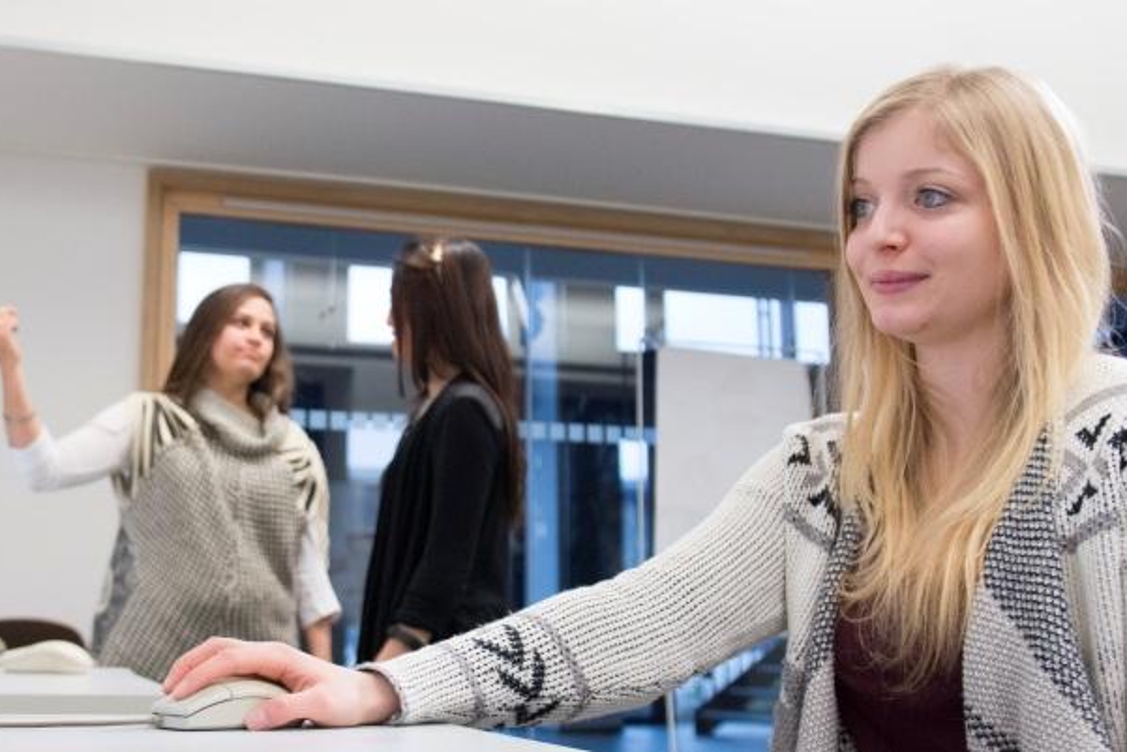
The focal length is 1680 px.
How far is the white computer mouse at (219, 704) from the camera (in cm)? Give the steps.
Endpoints: (155, 703), (285, 694)
Actual span ≈ 8.1 cm
Apparent span = sqrt((285 - 155)^2 + (703 - 694)^2) = 130 px
Distance from the camera = focal length * actual span / apparent span = 1680 * 8.1 / 130 = 104.7 cm
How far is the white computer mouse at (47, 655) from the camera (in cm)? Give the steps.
Endpoints: (0, 660), (95, 662)
Actual span ≈ 11.3 cm
Apparent span = sqrt((95 - 0)^2 + (662 - 660)^2) = 95 px
Distance from the camera = focal length * actual span / apparent span = 1680 * 11.3 / 95 = 199.8 cm
